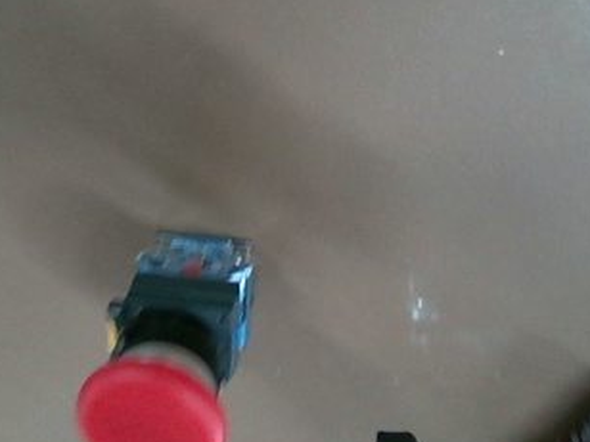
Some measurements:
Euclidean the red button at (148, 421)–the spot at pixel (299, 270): 8 centimeters.
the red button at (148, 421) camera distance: 19 centimeters.
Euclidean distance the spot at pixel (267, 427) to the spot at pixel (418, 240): 9 centimeters.
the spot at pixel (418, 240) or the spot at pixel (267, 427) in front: The spot at pixel (418, 240).
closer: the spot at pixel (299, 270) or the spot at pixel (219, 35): The spot at pixel (219, 35).
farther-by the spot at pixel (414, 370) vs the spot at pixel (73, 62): 4 centimeters.
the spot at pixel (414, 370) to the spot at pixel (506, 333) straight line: 3 centimeters.
